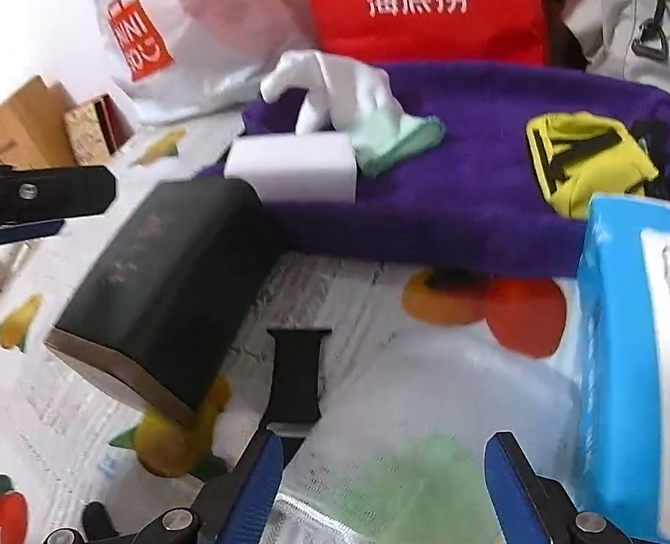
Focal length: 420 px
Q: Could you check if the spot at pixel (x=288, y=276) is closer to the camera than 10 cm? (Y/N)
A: N.
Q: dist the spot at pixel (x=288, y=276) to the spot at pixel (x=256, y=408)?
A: Around 8.2 cm.
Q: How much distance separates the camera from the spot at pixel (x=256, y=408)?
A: Around 19.3 cm.
